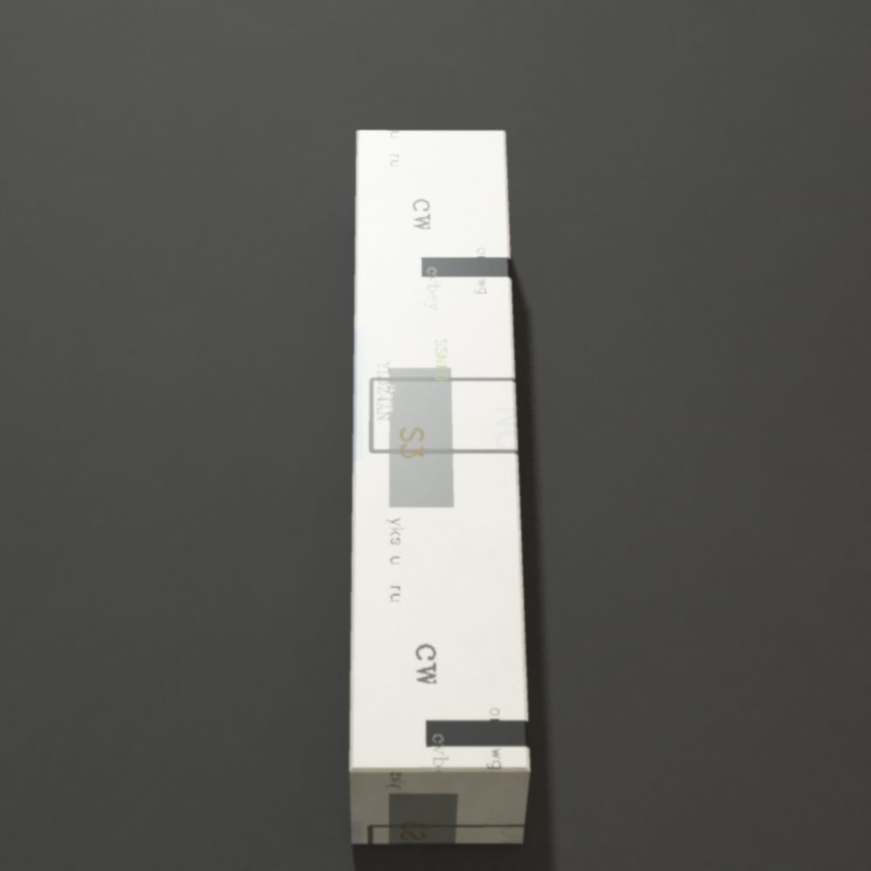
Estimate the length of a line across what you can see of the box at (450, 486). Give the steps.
Real span ≈ 4.1 cm
Edges: (353, 486), (518, 486)
Span in the image = 518 − 353 = 165 px
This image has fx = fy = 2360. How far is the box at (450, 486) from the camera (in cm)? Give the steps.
Distance from the camera = focal length × real span / span in the image = 2360 × 4.1 / 165 = 58.6 cm
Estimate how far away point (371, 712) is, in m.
0.54
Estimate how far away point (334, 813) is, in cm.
57.0
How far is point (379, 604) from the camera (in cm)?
56.0
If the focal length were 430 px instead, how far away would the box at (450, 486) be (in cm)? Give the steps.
Distance from the camera = focal length × real span / span in the image = 430 × 4.1 / 165 = 10.7 cm
